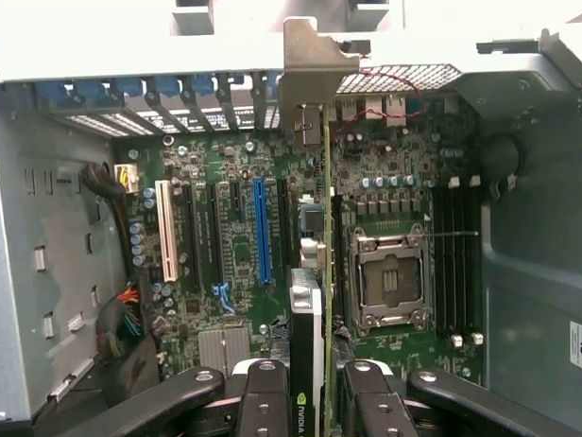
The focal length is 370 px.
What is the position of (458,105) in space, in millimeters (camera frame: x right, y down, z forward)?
(144, -97, 320)

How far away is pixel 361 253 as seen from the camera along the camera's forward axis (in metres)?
0.34

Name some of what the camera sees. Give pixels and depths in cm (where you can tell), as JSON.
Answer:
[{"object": "gpu", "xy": [325, 228]}, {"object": "CPU socket", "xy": [390, 282], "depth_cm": 34.6}]

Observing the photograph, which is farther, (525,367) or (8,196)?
(525,367)

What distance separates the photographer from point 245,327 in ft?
1.11

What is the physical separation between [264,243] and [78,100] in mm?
179

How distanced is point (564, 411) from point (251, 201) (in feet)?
0.94

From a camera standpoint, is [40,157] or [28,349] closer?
[28,349]

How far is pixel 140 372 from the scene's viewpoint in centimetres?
27.2

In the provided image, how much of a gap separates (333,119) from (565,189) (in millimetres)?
178

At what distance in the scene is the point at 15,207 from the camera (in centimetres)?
18.7

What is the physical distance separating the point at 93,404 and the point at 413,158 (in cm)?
30.8

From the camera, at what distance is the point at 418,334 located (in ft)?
1.16

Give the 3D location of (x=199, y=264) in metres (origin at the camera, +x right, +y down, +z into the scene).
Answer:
(-0.081, 0.041, 0.329)

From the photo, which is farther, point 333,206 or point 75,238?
point 333,206

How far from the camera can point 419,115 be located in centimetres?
34.0

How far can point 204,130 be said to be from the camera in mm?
317

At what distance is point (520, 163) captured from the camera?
11.58 inches
